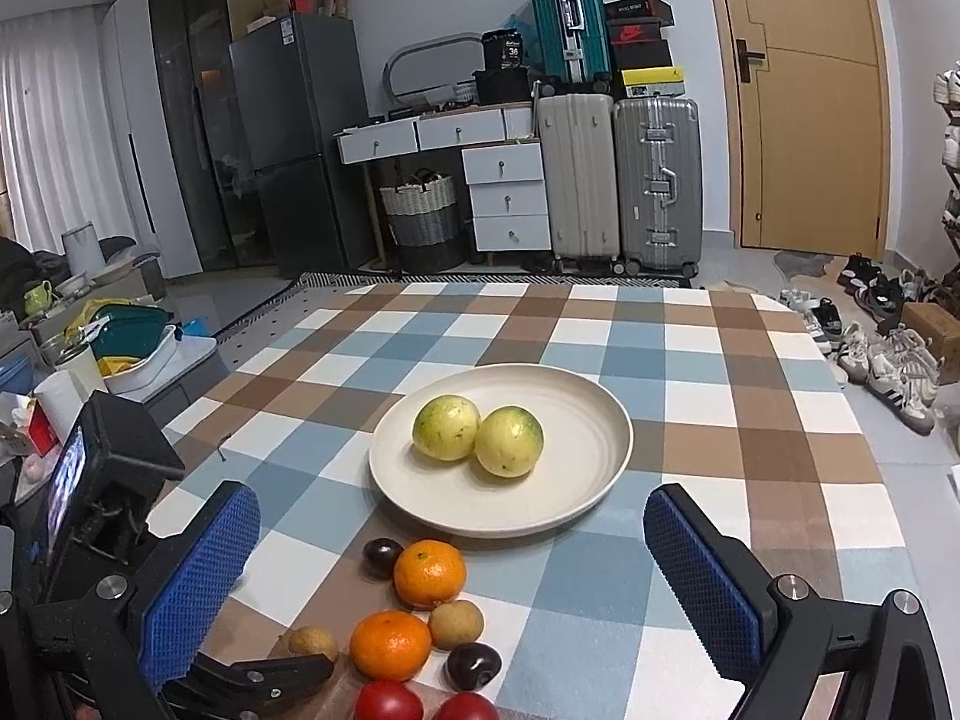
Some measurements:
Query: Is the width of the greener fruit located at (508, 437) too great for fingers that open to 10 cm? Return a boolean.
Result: false
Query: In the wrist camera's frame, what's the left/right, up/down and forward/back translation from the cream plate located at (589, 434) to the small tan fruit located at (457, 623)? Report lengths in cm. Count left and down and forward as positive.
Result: 10.6, 7.5, -14.7
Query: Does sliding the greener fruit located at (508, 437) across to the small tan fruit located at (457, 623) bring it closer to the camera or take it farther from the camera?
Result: closer
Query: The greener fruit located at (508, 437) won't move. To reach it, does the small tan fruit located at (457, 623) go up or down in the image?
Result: up
